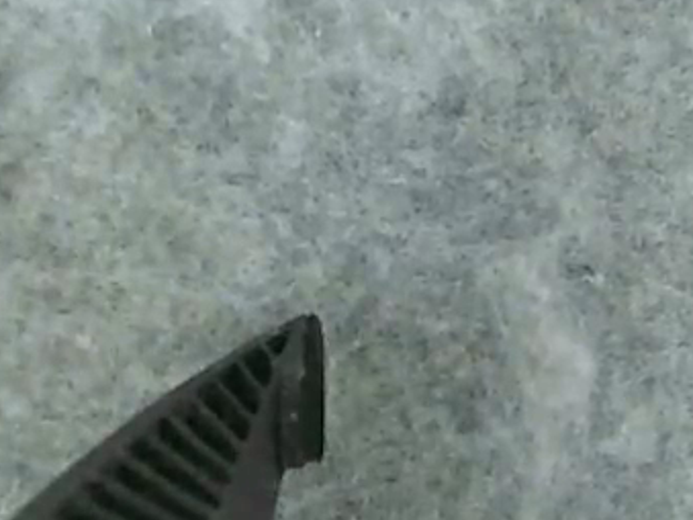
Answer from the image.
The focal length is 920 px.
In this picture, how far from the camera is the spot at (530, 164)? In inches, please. Maybe 6.0 inches.
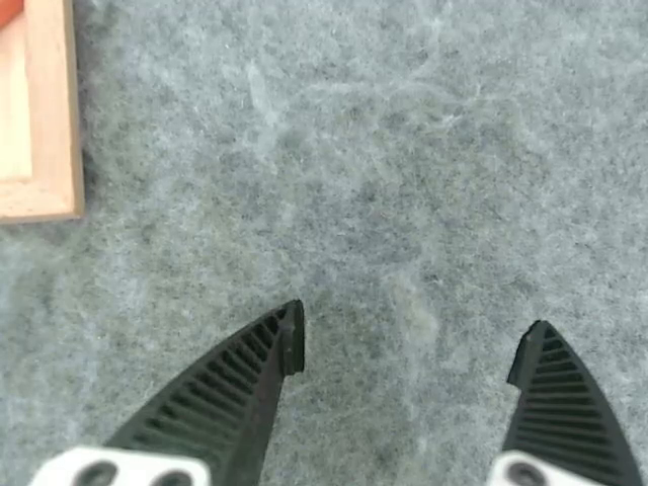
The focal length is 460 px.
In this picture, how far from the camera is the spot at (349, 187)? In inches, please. Maybe 5.9 inches.
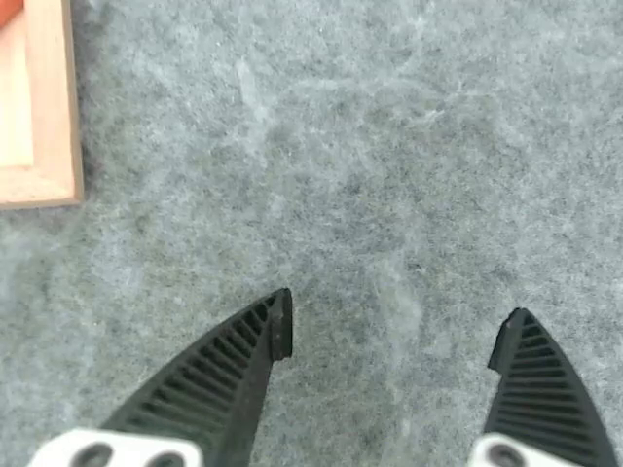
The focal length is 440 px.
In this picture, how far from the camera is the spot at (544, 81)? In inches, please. Maybe 7.0 inches.
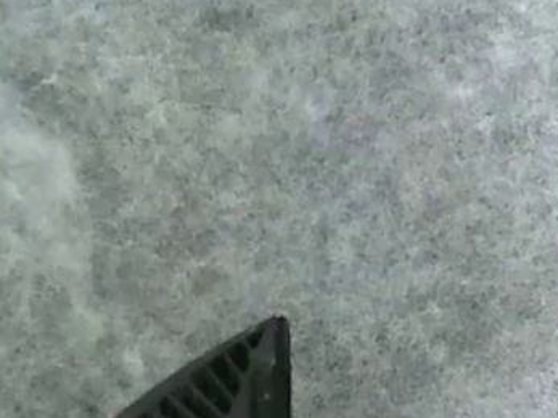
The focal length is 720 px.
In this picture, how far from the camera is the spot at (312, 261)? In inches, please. Maybe 5.6 inches.
